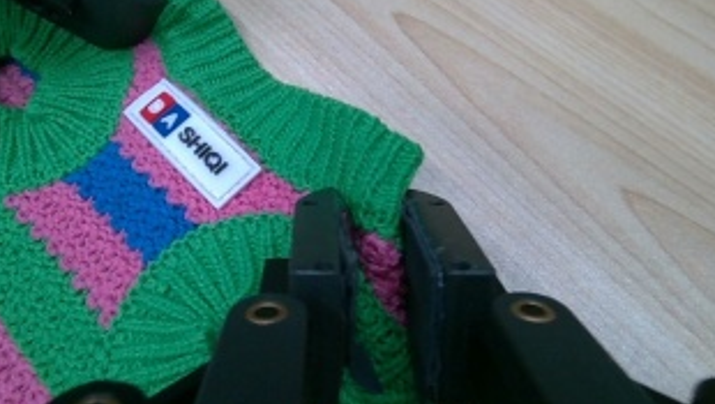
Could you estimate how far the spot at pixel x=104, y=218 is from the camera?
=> 9.8cm
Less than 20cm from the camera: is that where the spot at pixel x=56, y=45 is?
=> Yes
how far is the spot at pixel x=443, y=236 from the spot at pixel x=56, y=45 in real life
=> 11.0cm
